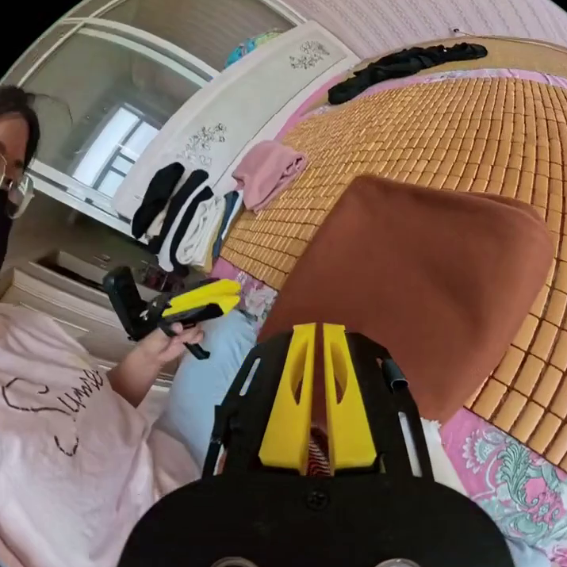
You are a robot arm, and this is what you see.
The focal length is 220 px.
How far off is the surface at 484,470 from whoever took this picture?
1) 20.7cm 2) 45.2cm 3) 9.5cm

3) 9.5cm

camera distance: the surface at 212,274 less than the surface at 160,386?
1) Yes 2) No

1) Yes

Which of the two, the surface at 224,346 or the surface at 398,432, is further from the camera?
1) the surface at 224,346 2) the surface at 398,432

1) the surface at 224,346

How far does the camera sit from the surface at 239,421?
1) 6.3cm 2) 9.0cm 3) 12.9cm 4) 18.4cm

1) 6.3cm

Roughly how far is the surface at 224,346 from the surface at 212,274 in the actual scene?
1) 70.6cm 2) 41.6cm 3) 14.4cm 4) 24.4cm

2) 41.6cm

